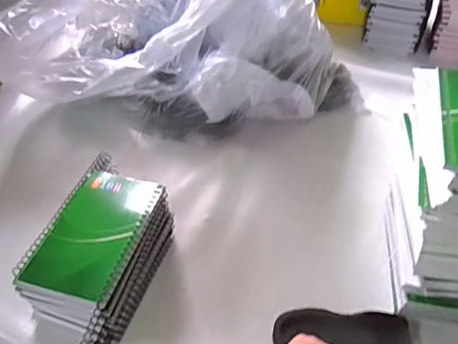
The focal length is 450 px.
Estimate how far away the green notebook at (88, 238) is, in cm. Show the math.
Opposite edges: (124, 176), (60, 295)
Physical span ≈ 12.6 cm
Span in pixels = sqrt((124 - 60)^2 + (295 - 176)^2) = 135 px
Distance = focal length * physical span / span in pixels = 450 * 12.6 / 135 = 42.0 cm
